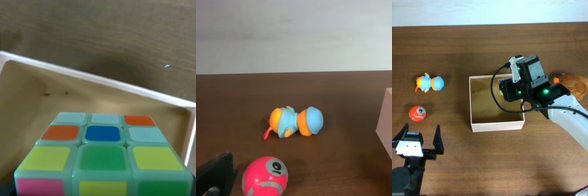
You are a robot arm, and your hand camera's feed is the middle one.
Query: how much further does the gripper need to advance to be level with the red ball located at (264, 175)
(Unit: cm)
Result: 8.0
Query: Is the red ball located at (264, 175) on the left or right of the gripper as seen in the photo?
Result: left
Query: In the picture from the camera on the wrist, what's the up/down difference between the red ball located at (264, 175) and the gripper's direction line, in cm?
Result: down: 10.6
